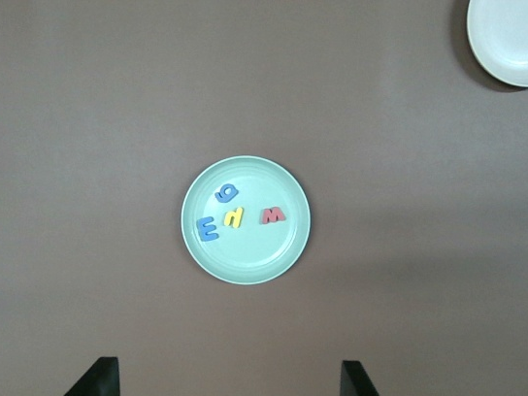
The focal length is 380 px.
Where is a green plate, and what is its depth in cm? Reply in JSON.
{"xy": [247, 193], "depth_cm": 59.9}
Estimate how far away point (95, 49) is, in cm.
57.4
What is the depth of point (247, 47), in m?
0.57
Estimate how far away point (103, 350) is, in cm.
64.2
